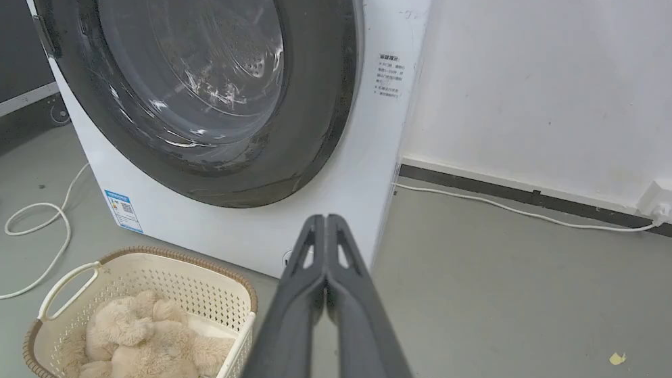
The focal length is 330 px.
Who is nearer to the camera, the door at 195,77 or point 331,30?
Point 331,30

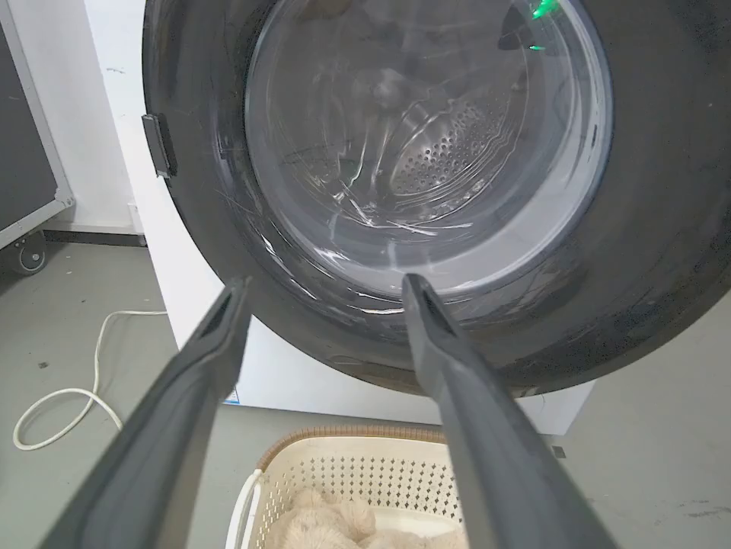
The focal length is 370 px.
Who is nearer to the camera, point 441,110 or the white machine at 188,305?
Point 441,110

